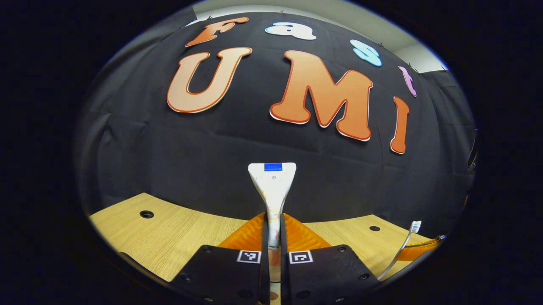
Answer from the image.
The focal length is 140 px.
camera range to the spot at (193, 153): 391 mm
depth at the spot at (186, 161): 392 mm
sensor-to-spot at (354, 171) distance: 435 mm
the spot at (213, 76) depth from viewpoint: 354 mm
the spot at (286, 107) distance from viewpoint: 382 mm
depth to the spot at (311, 187): 436 mm
